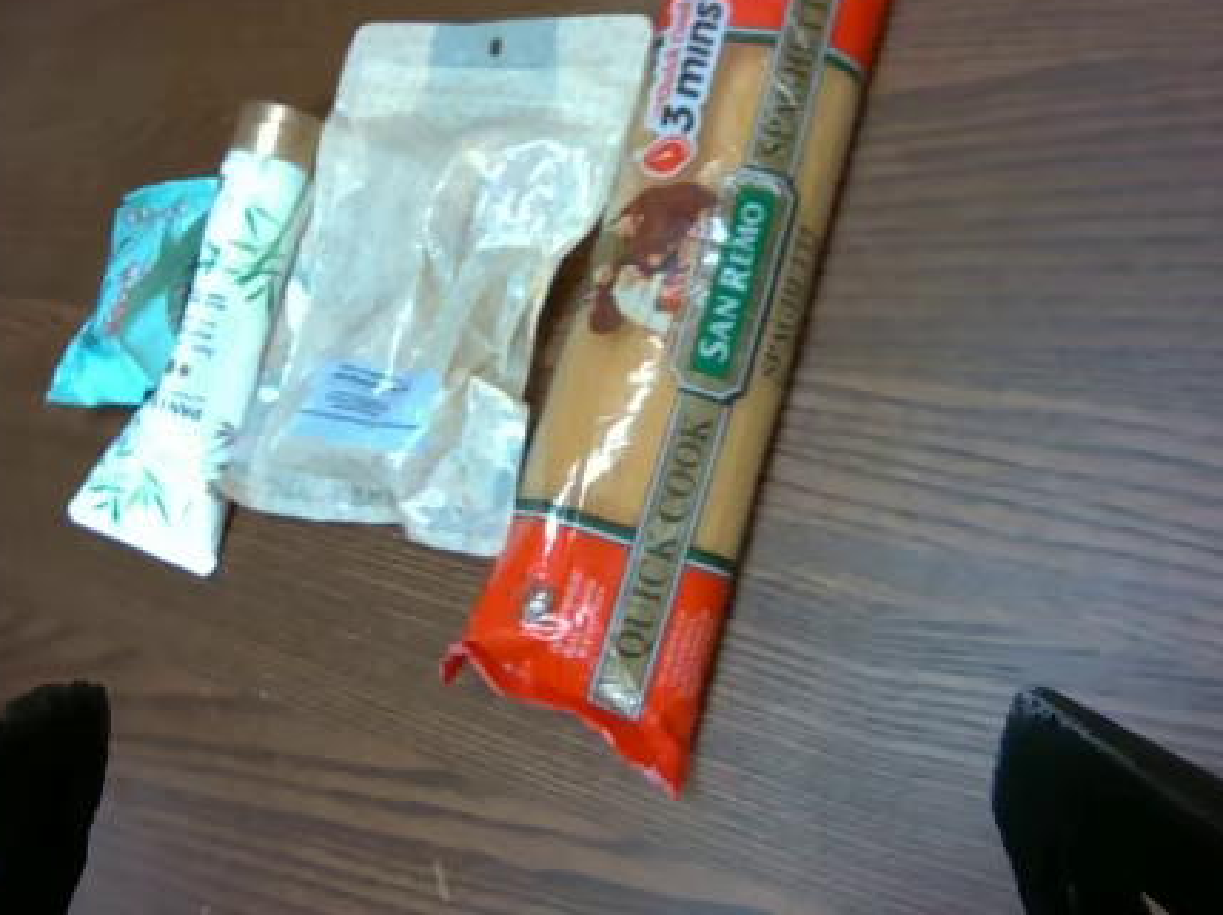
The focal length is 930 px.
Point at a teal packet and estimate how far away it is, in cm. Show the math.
Location: (118, 349)
Edges: (97, 403), (183, 180)
Size in the image = √((183 - 97)² + (403 - 180)²) = 239 px
Actual size ≈ 12.1 cm
Distance = focal length · actual size / size in the image = 930 · 12.1 / 239 = 47.1 cm
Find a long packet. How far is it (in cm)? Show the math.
Location: (588, 642)
Edges: (591, 294), (795, 350)
Size in the image = √((795 - 591)² + (350 - 294)²) = 212 px
Actual size ≈ 7.1 cm
Distance = focal length · actual size / size in the image = 930 · 7.1 / 212 = 31.1 cm
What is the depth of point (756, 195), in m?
0.310
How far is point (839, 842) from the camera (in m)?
0.270
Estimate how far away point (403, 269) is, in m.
0.378
